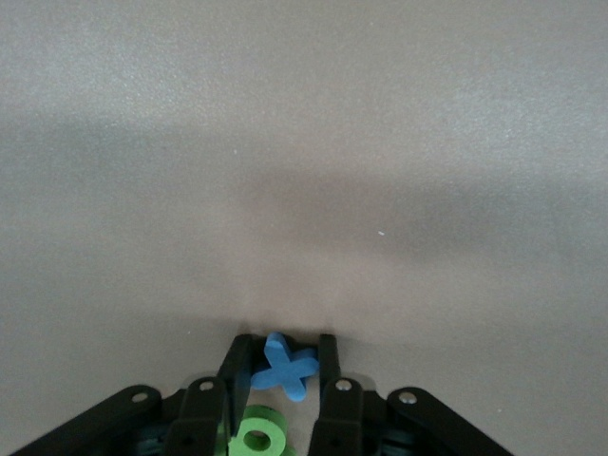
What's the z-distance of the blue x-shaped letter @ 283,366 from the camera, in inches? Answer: 5.9 in.
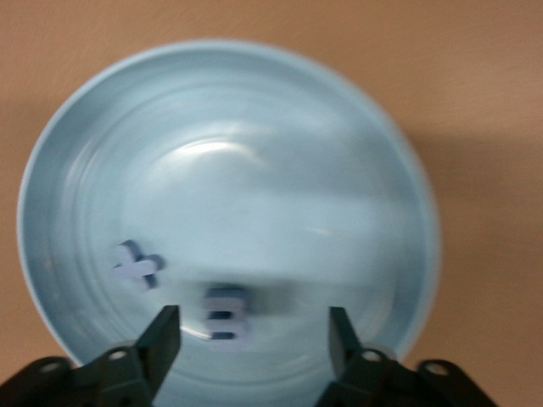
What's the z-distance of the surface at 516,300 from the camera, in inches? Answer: 7.1 in.
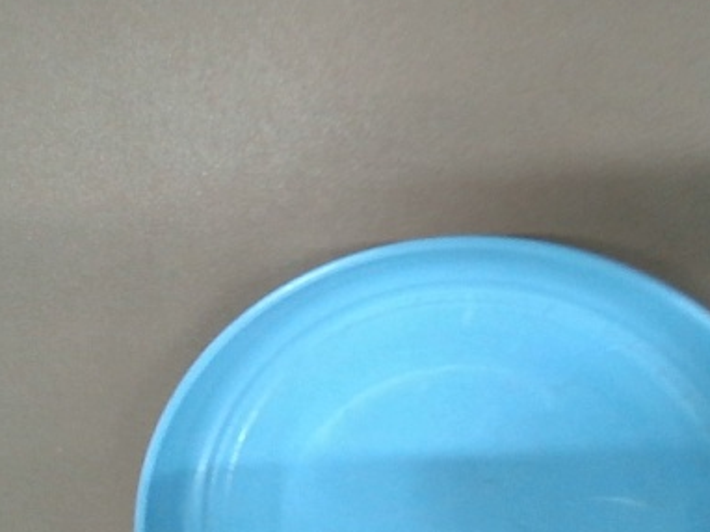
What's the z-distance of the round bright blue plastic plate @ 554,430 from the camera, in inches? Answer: 8.2 in.
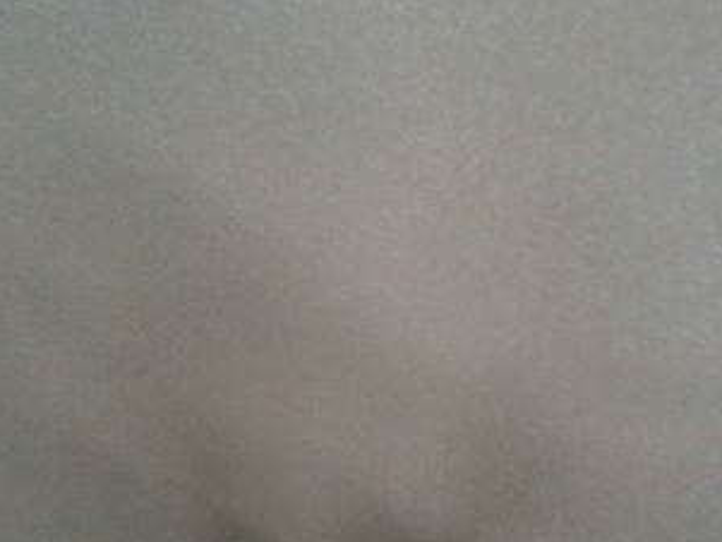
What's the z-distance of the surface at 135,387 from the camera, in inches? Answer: 5.8 in.
